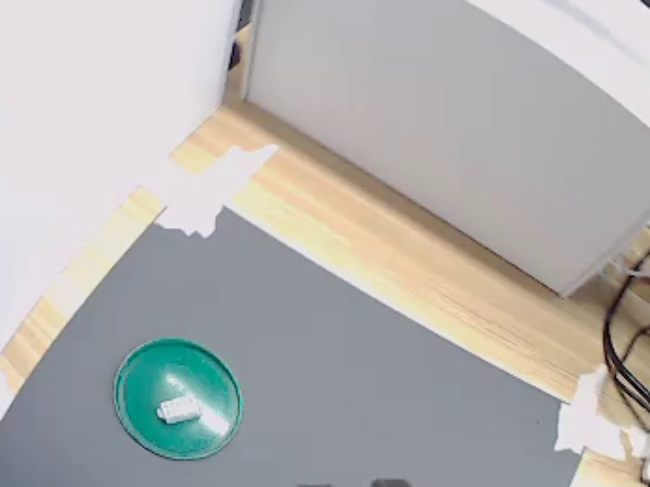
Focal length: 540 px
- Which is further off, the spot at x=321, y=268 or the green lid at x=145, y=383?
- The spot at x=321, y=268
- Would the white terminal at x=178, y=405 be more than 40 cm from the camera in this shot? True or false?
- False
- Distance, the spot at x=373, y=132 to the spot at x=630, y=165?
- 20.5 cm
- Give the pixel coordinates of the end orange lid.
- No end orange lid in this image
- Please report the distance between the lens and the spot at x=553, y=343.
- 39.7 cm
